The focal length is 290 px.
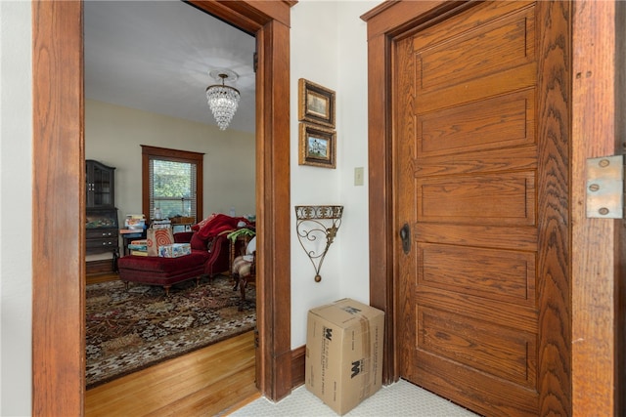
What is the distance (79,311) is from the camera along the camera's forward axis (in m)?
1.07

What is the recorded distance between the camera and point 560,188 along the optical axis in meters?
1.20

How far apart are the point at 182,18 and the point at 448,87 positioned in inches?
92.8

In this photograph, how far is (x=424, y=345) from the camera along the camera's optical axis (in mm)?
1672

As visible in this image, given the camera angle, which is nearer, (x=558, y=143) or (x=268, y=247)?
(x=558, y=143)

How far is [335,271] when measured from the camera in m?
1.95

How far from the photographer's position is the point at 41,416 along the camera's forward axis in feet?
3.24

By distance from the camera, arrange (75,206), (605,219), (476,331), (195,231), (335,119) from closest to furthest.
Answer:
1. (605,219)
2. (75,206)
3. (476,331)
4. (335,119)
5. (195,231)

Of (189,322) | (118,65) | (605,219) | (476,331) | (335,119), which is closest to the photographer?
(605,219)

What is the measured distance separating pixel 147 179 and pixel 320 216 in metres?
4.64

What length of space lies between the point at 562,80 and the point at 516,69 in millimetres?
208

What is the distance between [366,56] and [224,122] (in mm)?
2599

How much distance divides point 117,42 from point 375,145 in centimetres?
294

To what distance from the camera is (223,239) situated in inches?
153

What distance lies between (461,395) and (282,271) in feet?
3.73

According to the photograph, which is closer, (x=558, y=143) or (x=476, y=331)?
(x=558, y=143)

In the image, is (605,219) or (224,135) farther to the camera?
(224,135)

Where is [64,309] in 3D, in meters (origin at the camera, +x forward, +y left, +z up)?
(1.03, 0.88, -0.36)

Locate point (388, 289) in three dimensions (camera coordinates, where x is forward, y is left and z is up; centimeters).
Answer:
(173, -45, -48)

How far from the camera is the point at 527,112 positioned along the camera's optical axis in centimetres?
130

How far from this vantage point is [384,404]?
1531 millimetres

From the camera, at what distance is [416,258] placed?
1704 millimetres

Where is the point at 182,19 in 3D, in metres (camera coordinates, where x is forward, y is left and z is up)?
(2.58, 1.15, 1.67)
